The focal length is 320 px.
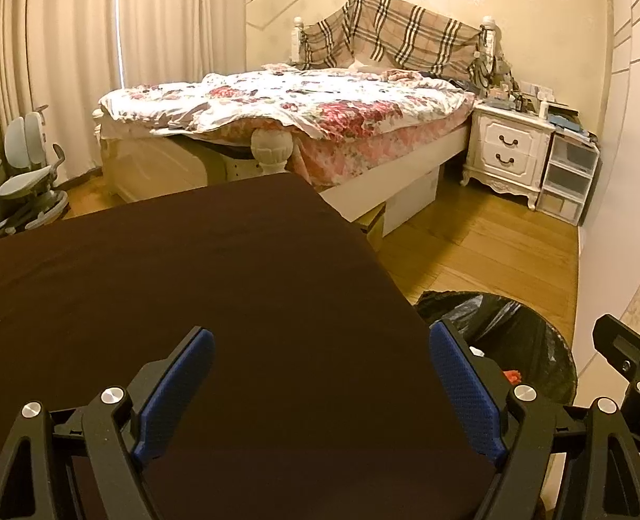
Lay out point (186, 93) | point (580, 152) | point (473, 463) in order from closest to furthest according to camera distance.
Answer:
point (473, 463)
point (186, 93)
point (580, 152)

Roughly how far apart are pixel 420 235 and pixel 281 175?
1077 millimetres

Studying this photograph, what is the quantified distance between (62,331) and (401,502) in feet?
1.054

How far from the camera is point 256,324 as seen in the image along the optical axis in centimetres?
26.1

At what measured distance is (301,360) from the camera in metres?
0.231

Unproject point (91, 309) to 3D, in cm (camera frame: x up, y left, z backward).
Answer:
(-5.3, 23.2, -26.6)

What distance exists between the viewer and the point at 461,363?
0.089 meters

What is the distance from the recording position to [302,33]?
2.486m

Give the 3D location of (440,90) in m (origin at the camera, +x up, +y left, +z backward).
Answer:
(0.921, -0.661, -1.498)

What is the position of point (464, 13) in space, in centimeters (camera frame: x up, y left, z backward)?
(175.8, -105.5, -163.5)

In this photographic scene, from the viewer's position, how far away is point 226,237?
37.1cm

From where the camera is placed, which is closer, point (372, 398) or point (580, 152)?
point (372, 398)

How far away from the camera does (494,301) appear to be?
45.0cm

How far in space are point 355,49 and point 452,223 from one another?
67.22 inches

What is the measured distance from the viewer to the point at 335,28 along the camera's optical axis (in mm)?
2235

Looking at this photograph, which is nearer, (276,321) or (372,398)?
(372,398)

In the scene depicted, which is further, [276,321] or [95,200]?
[95,200]

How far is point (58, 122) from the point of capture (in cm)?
175.3

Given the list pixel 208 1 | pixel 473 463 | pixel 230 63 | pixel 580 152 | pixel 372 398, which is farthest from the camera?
pixel 230 63

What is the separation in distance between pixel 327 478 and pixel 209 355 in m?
0.116

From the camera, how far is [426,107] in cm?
118.8

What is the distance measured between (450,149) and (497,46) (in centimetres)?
100.1

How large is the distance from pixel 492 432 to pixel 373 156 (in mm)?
1028
